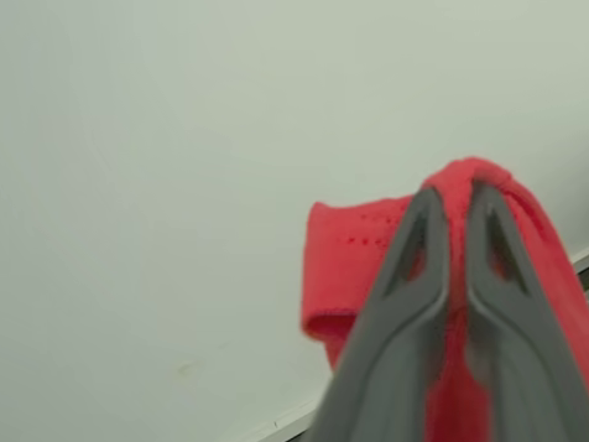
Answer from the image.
Which is further into the scene, pixel [464, 21] or pixel [251, 432]?
It's pixel [251, 432].
How far apart are pixel [464, 21] and pixel [251, 432] in real space, point to point?
About 49.6 cm apart.
Is pixel [180, 37] or is pixel [48, 365] the farther one from the camera?
I'd go with pixel [48, 365].
What's the range from the camera to pixel [139, 326]?
Roughly 60.4 cm from the viewpoint.
What distance is pixel [287, 199] from the camera at?
The depth is 60.0 cm.
